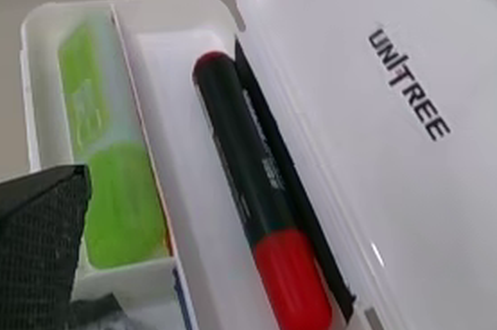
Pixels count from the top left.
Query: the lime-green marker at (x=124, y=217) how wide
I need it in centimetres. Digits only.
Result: 2.6
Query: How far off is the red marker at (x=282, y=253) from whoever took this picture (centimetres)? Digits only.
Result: 22.3
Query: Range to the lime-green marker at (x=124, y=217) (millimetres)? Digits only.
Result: 223
